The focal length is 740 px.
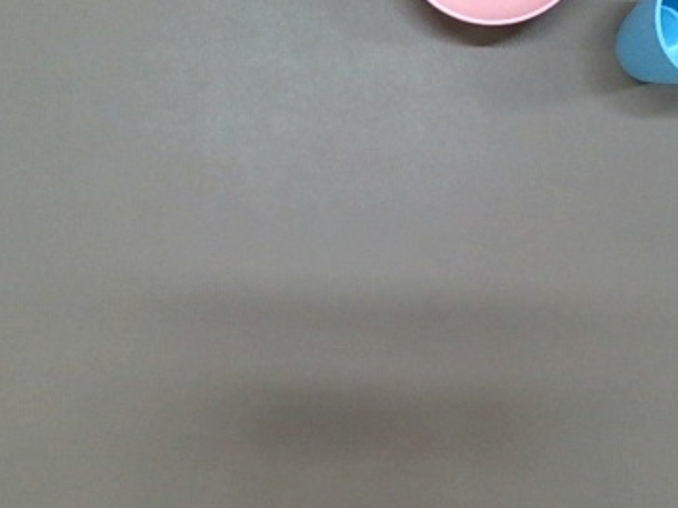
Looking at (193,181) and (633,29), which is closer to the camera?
(633,29)

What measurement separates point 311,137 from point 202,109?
0.084 metres

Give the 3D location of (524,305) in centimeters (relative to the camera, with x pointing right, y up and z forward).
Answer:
(14.2, -4.0, 56.5)

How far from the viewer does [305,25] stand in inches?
21.45

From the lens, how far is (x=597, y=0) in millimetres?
540

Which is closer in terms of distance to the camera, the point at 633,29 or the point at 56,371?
the point at 633,29

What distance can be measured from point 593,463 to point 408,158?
0.280 meters

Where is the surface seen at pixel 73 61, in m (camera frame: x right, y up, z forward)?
(-0.198, 0.143, 0.550)

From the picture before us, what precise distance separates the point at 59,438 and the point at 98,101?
0.873 feet

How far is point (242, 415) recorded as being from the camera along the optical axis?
0.577 m

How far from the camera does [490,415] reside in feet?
1.883

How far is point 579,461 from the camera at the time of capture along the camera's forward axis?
57.7 centimetres

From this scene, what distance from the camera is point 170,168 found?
55.7 cm

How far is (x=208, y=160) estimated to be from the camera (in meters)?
0.556

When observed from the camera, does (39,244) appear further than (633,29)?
Yes

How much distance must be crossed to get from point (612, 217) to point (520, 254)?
0.242ft

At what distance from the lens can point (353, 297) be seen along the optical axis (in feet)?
1.855

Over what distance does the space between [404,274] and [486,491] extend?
0.186 m

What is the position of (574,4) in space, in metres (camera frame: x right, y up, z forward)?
(0.172, 0.182, 0.541)

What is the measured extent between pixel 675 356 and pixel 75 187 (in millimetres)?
479

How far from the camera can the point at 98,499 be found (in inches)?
23.08
